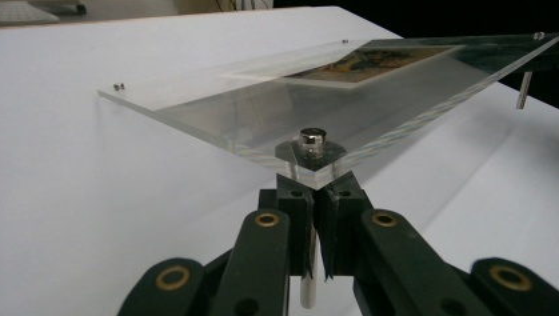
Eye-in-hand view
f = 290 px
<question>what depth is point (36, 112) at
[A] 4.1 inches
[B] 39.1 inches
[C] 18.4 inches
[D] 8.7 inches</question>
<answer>[D] 8.7 inches</answer>
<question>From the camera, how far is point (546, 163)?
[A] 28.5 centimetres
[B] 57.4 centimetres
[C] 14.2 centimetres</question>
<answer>[A] 28.5 centimetres</answer>
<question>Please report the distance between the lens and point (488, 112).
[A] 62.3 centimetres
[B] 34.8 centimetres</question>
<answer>[B] 34.8 centimetres</answer>
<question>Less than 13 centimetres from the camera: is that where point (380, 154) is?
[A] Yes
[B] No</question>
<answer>[B] No</answer>
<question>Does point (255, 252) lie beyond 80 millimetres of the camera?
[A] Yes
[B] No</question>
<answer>[B] No</answer>
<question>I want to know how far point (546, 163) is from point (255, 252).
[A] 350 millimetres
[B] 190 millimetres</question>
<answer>[A] 350 millimetres</answer>
